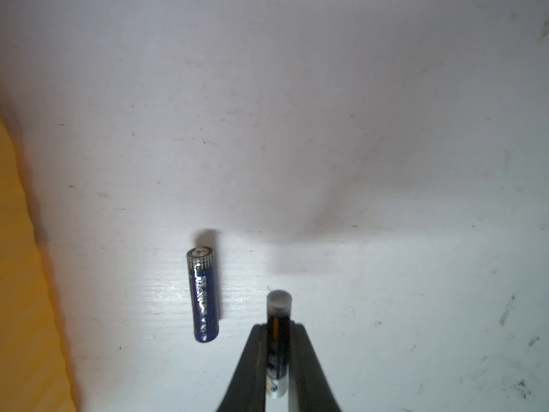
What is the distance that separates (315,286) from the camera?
13.3 centimetres

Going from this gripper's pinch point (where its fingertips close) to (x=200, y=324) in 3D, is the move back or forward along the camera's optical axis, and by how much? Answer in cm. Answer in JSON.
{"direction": "forward", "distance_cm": 2.5}

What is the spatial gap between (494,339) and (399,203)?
11.6 cm

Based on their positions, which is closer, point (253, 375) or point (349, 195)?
point (253, 375)

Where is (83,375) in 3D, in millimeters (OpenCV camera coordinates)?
(-114, 94, 138)

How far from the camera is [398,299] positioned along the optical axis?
138 millimetres

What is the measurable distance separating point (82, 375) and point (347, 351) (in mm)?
161

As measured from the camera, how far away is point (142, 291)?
0.13m

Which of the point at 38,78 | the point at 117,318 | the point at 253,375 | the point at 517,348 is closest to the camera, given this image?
the point at 253,375

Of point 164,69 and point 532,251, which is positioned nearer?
point 164,69

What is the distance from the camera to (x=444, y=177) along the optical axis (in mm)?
122

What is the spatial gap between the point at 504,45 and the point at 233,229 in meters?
0.15

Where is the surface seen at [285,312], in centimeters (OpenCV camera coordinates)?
(0.4, 3.6, 8.3)

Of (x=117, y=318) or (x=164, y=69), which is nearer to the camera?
(x=164, y=69)

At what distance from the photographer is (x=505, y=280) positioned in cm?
14.0

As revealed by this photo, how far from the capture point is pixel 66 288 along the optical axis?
0.12 m

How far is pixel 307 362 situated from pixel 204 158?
0.292 ft

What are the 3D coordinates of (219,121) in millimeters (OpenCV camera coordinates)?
(-26, -37, 108)

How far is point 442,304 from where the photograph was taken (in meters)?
0.14

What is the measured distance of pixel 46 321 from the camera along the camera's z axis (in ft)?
0.39

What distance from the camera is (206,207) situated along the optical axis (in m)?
0.12

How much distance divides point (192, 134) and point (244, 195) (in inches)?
1.44

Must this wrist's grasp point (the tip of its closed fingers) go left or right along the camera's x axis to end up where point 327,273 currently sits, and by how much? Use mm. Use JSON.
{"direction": "right", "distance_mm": 30}

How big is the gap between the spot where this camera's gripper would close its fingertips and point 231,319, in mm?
49

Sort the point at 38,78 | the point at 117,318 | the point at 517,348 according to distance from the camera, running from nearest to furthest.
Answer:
the point at 38,78
the point at 117,318
the point at 517,348

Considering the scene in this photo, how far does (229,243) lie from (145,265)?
0.05 meters

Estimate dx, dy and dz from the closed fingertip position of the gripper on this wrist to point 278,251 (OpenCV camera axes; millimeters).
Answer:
(2, -27, 30)
